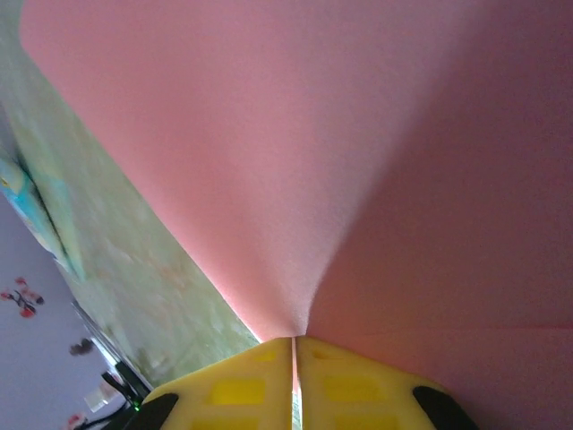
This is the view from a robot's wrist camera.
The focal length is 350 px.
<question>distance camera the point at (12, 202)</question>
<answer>307mm</answer>
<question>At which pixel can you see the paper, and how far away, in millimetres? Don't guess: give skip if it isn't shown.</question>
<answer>(295, 161), 69mm</answer>
